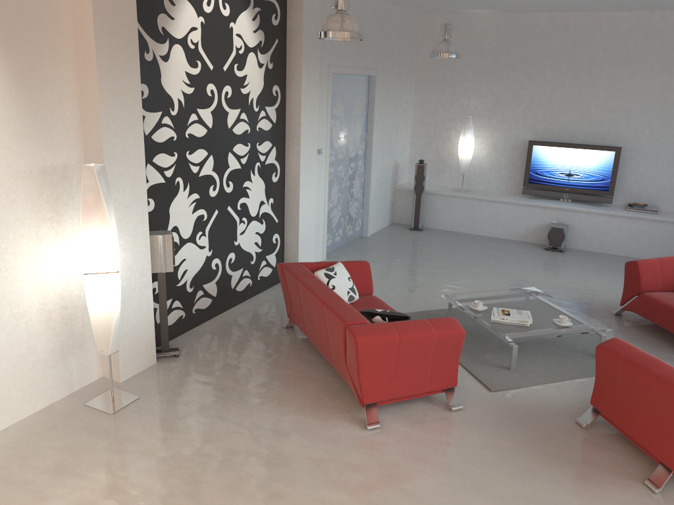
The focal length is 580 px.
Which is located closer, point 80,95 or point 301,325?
point 80,95

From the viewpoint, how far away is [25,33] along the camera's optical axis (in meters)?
3.70

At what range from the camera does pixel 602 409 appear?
4.21m

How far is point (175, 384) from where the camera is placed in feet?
15.3

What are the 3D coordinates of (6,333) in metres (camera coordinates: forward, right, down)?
(3.91, -2.21, 0.54)

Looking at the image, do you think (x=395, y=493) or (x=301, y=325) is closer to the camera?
(x=395, y=493)

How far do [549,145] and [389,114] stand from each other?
2570mm

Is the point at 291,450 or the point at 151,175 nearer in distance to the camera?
the point at 291,450

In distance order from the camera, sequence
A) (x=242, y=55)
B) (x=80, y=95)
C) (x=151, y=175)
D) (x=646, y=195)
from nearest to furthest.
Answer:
(x=80, y=95) < (x=151, y=175) < (x=242, y=55) < (x=646, y=195)

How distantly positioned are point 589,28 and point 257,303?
6572mm

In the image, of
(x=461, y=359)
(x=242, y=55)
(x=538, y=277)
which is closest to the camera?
(x=461, y=359)

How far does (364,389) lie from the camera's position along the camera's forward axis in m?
4.17

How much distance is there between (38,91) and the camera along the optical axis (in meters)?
3.84

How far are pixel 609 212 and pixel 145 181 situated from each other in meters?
6.92

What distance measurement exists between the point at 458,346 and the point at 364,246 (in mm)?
4504

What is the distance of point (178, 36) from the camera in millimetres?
4894

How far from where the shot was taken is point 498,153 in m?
9.84

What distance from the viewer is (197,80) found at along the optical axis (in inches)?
204

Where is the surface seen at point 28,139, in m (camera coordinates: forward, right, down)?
(3.83, -2.02, -0.74)

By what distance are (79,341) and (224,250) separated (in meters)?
1.84

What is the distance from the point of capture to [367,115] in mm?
8833

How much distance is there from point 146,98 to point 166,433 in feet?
8.52

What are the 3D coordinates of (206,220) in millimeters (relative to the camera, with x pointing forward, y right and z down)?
(5619, -1258, -307)
